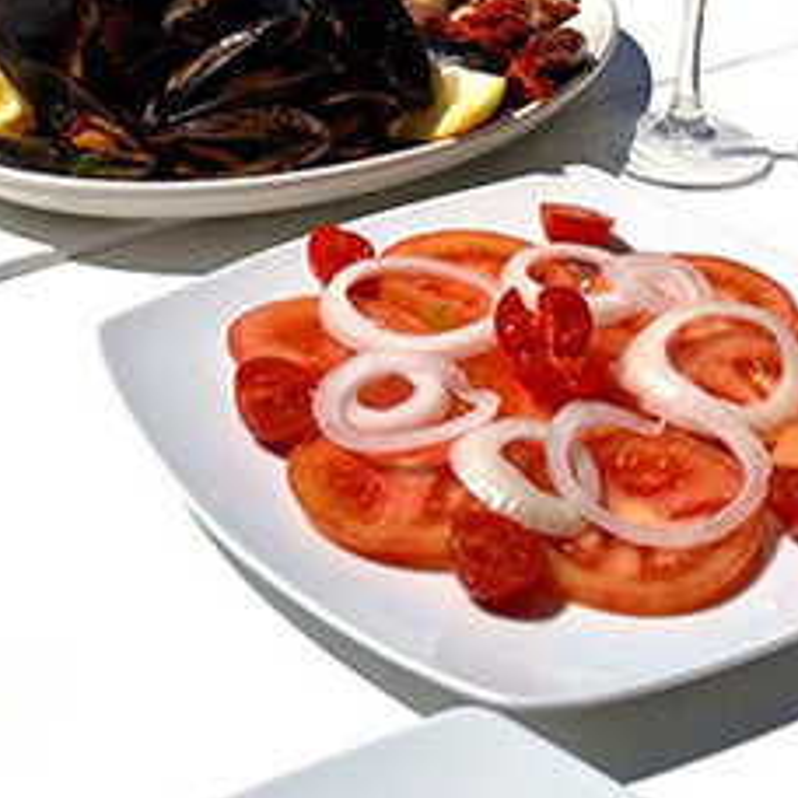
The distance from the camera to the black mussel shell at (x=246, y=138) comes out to 96.1 centimeters.
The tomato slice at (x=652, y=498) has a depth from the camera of 77.5 centimeters.
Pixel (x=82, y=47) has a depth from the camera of 96.7 centimeters.
